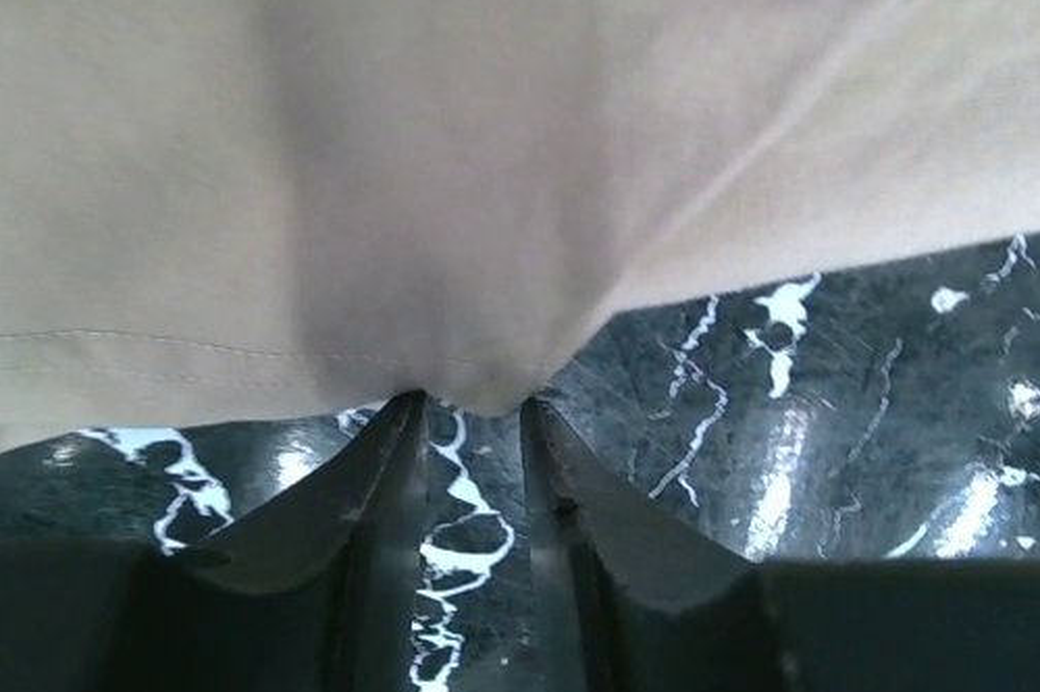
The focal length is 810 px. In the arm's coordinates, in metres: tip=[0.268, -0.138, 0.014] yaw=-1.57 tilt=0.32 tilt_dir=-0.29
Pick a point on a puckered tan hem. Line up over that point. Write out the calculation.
Puckered tan hem: at (483, 381)
Where the gripper would land: (473, 420)
Gap right in the image ≈ 0.001 m
Gap up in the image ≈ 0.014 m
Image right, in the arm's axes = (cos(yaw), sin(yaw)) = (cos(-1.57), sin(-1.57)) = (0.001, -1.000)
Image up, in the arm's axes = (-sin(yaw), cos(yaw)) = (1.000, 0.001)
Move = gap right * image right + gap up * image up = 0.001 * (0.001, -1.000) + 0.014 * (1.000, 0.001) = (0.014, -0.001) m
New position = tip + move = (0.268, -0.138) + (0.014, -0.001) = (0.282, -0.139) m
Length of the move = sqrt(0.014^2 + (-0.001)^2) = 0.014 m
Lined up before the move (within 0.02 m)? 0.014 < 0.02, so yes
